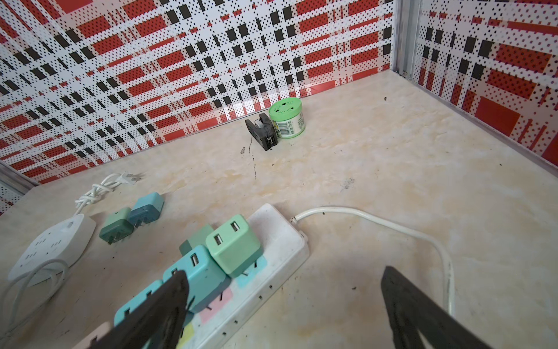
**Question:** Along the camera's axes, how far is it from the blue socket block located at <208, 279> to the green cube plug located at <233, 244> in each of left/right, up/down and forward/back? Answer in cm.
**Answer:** Right by 2.2 cm; up by 2.9 cm; forward by 0.1 cm.

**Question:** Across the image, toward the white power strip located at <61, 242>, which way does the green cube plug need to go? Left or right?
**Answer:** Left.

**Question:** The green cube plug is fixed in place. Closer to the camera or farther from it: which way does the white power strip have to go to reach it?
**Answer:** Closer.

